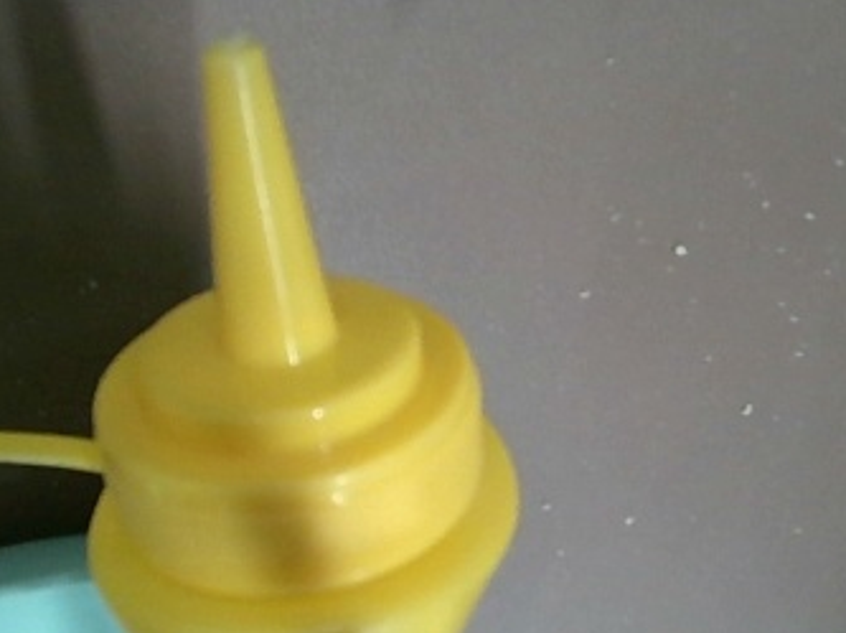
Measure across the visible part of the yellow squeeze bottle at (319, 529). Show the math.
Actual size ≈ 4.5 cm
Endpoints: (102, 459), (484, 582)
Size in the image = sqrt((484 - 102)^2 + (582 - 459)^2) = 401 px
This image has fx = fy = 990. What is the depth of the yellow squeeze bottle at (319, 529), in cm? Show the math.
Depth = focal length * actual size / size in the image = 990 * 4.5 / 401 = 11.1 cm
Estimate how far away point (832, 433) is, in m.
0.304
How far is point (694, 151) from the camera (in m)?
0.208
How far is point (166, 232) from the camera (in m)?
0.176
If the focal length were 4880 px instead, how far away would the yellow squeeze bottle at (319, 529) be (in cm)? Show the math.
Depth = focal length * actual size / size in the image = 4880 * 4.5 / 401 = 54.8 cm
